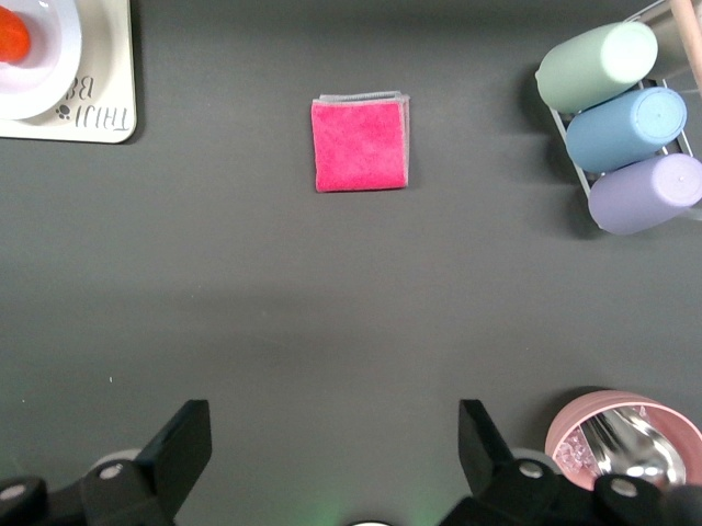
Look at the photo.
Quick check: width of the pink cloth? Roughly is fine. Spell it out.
Twelve centimetres

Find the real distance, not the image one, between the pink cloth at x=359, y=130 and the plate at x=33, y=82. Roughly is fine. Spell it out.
Forty-five centimetres

